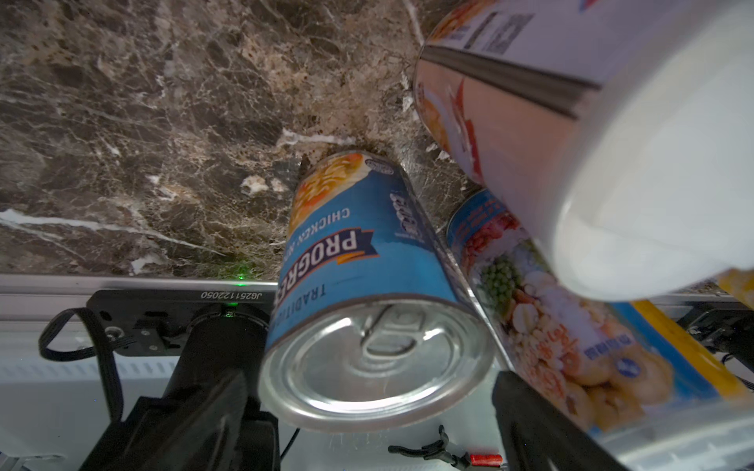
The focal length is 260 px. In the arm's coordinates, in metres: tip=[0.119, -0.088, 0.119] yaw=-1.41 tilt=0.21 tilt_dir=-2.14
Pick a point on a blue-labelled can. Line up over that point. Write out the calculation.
Blue-labelled can: pixel (381, 349)
Where the gripper would land: (366, 367)
Gap right in the image: about 0.006 m
Gap up in the image: about 0.011 m
Image right, in the arm's axes = (cos(yaw), sin(yaw)) = (cos(-1.41), sin(-1.41)) = (0.160, -0.987)
Image up, in the arm's axes = (-sin(yaw), cos(yaw)) = (0.987, 0.160)
Move = gap right * image right + gap up * image up = 0.006 * (0.160, -0.987) + 0.011 * (0.987, 0.160) = (0.012, -0.004) m
Target = tip + move = (0.119, -0.088) + (0.012, -0.004) = (0.131, -0.092) m
Distance to move = sqrt(0.012^2 + (-0.004)^2) = 0.013 m
Lined up before the move (within 0.02 m)? 0.013 < 0.02, so yes
